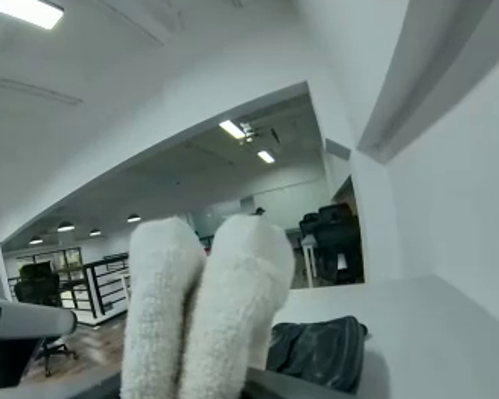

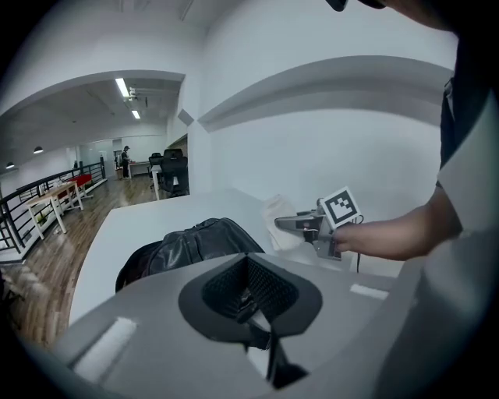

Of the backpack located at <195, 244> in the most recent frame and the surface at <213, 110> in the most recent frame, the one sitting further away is the surface at <213, 110> in the most recent frame.
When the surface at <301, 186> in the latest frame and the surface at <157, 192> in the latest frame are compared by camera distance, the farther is the surface at <157, 192> in the latest frame.
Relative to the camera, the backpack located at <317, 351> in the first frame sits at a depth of 0.38 m.
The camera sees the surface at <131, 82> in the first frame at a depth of 2.49 m.
